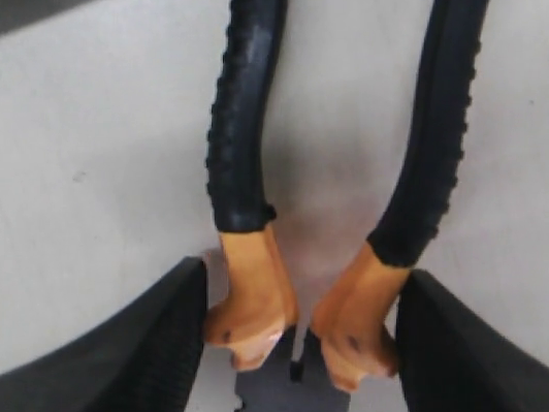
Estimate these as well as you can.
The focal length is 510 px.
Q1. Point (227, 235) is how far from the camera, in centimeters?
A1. 10.5 cm

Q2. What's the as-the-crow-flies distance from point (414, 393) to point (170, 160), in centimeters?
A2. 7.5 cm

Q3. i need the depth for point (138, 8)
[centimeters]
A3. 11.5 cm

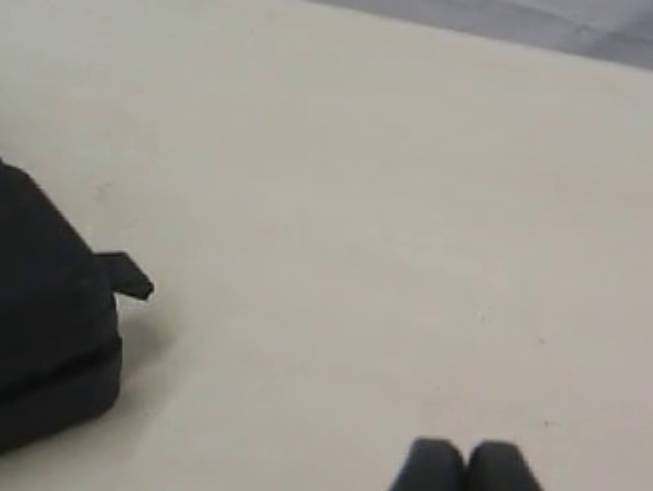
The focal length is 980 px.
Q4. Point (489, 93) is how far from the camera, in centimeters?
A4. 58.7 cm

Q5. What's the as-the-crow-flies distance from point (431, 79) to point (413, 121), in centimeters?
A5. 5.8 cm

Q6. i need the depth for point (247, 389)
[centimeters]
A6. 37.3 cm

